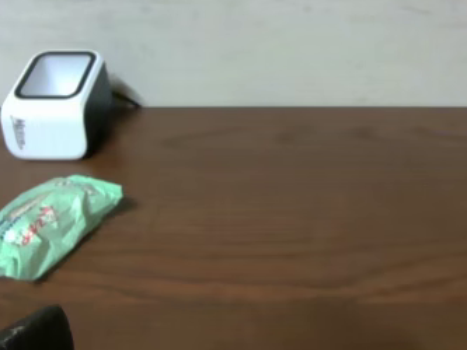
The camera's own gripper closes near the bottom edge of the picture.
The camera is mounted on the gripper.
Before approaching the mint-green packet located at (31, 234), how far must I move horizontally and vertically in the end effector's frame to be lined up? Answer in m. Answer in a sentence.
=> To center the mint-green packet located at (31, 234) on the tool axis, the gripper moves 0.190 m to the left and 0.105 m down.
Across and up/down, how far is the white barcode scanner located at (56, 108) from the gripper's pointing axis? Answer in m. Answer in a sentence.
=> To center the white barcode scanner located at (56, 108) on the tool axis, the gripper moves 0.240 m to the left and 0.057 m down.
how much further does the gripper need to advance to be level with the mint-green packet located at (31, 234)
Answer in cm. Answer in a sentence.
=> The approach depth from the fingertips to the mint-green packet located at (31, 234) is about 20.9 cm.
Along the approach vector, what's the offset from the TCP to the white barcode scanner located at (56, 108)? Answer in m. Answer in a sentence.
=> Projected onto the approach axis, the distance from the fingertips to the white barcode scanner located at (56, 108) comes to 0.373 m.
